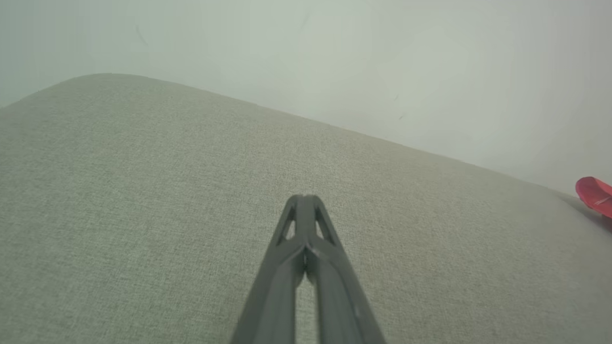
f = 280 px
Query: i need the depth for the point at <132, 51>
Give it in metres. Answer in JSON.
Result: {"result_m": 0.590}
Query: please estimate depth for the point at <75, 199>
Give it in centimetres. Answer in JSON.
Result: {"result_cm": 20.0}
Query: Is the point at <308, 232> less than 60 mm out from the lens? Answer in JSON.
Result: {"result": false}
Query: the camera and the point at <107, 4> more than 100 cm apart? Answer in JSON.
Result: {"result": false}
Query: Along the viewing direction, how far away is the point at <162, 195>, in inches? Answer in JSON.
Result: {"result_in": 8.9}
